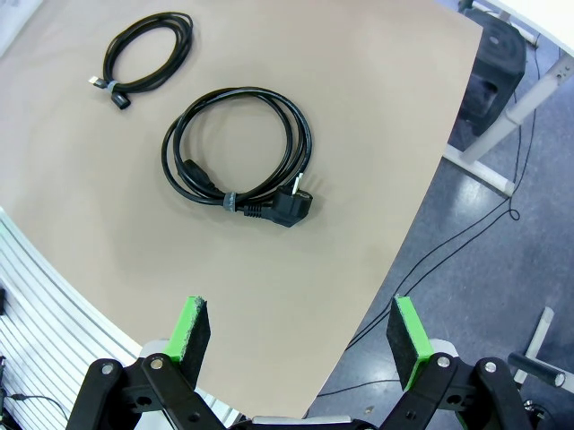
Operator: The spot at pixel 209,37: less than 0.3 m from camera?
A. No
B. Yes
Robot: A.
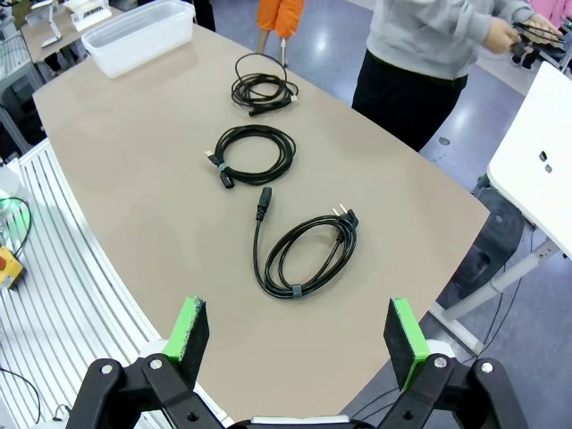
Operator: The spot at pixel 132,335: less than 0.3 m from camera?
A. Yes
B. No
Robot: B.
